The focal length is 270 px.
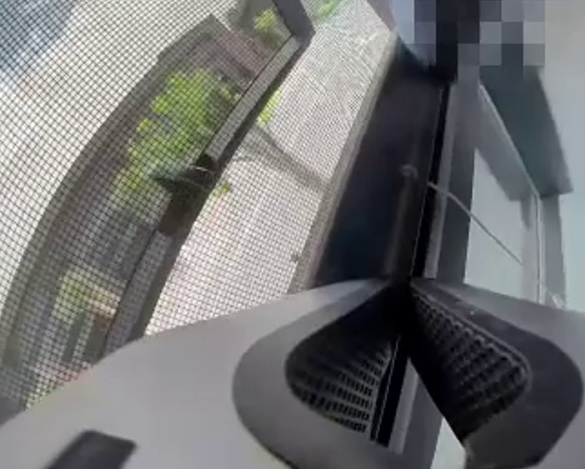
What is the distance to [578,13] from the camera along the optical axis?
0.179 m

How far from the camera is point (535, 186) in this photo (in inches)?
26.38

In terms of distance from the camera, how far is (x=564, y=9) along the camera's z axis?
0.627 ft

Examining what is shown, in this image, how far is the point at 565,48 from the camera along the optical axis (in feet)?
0.809
